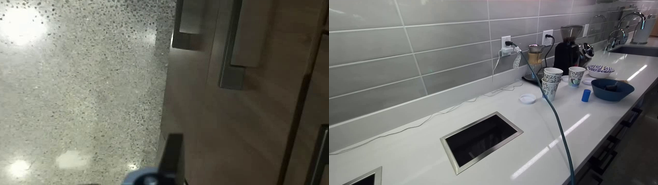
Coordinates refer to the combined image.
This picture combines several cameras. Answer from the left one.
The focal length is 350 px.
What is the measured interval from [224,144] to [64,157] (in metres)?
0.61

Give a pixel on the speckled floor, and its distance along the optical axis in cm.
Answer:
(48, 92), 95.9 cm

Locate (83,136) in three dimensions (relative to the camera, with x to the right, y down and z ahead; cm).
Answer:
(-22.0, 12.2, 101.8)

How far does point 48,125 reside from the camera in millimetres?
987

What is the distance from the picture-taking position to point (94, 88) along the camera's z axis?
979 millimetres

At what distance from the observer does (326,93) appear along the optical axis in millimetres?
320

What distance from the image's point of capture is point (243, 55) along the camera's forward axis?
0.49 meters

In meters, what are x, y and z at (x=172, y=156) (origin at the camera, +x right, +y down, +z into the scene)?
(0.003, 0.025, 0.135)

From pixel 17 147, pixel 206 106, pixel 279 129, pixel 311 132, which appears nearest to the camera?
pixel 311 132

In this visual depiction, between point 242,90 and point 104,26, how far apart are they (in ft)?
1.75

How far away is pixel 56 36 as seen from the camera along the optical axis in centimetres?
91.7

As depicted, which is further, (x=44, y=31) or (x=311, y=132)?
(x=44, y=31)

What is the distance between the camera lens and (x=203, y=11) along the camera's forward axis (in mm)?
689

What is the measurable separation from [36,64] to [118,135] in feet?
0.94

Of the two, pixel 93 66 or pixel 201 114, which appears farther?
pixel 93 66

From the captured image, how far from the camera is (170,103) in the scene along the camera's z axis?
0.90 meters

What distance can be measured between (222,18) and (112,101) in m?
0.50

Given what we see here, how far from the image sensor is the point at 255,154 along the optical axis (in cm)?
44.6
